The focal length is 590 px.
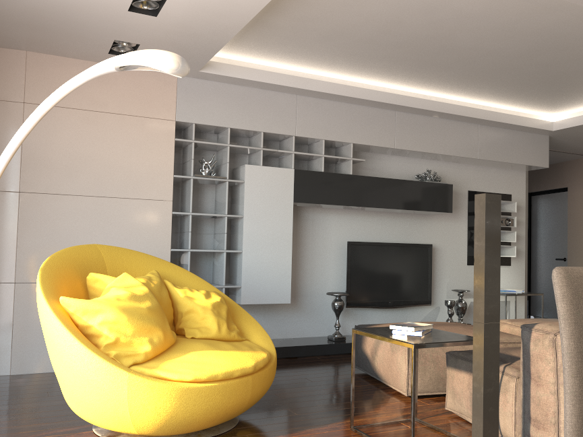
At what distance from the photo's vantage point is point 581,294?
1.50 m

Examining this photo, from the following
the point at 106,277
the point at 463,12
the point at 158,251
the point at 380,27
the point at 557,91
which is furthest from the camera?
the point at 557,91

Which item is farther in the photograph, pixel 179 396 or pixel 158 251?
pixel 158 251

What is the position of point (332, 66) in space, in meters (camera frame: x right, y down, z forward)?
(0.38, -1.39, 5.44)

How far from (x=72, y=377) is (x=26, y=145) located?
102 inches

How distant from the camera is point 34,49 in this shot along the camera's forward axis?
4790mm

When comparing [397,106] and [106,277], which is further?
[397,106]

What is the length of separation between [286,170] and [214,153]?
28.1 inches

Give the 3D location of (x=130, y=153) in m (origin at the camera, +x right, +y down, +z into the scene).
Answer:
(-1.34, -0.54, 5.10)

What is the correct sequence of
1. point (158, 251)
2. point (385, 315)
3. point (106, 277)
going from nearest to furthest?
point (106, 277) < point (158, 251) < point (385, 315)

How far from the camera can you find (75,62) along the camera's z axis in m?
4.96

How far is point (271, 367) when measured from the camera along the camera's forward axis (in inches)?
137

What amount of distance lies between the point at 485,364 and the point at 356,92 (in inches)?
146

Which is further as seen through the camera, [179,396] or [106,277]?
[106,277]

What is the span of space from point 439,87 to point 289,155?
5.54 feet

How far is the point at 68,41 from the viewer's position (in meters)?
4.56

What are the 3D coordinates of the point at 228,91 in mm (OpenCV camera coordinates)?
(-562, -1150, 5469)

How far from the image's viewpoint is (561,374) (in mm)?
2589

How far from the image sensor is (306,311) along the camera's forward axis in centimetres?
611

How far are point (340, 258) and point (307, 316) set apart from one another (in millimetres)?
703

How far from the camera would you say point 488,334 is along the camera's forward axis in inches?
101

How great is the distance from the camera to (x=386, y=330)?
10.7 feet

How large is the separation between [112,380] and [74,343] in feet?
0.80
